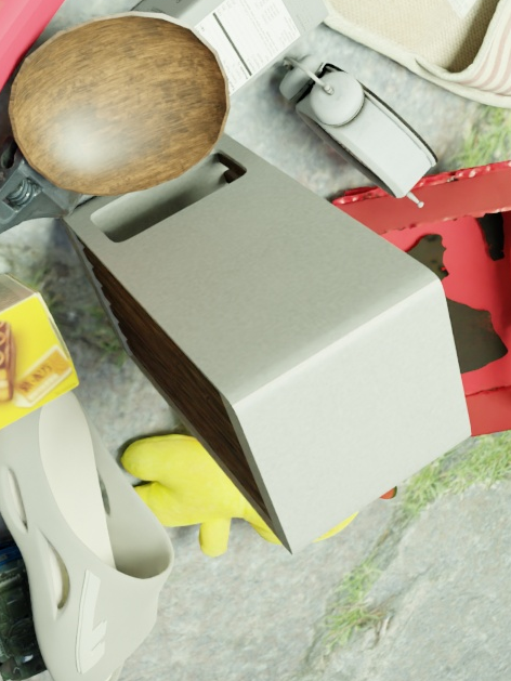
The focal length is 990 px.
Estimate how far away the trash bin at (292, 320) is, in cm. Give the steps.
Edges: (188, 171), (401, 484)
Physical size ≈ 21.6 cm
Apparent size = √((401 - 188)² + (484 - 171)²) = 379 px
Distance = focal length × physical size / apparent size = 990 × 21.6 / 379 = 56.4 cm
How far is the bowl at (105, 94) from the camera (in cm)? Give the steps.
Edges: (8, 104), (229, 104)
Physical size ≈ 11.6 cm
Apparent size = 229 - 8 = 221 px
Distance = focal length × physical size / apparent size = 990 × 11.6 / 221 = 52.0 cm
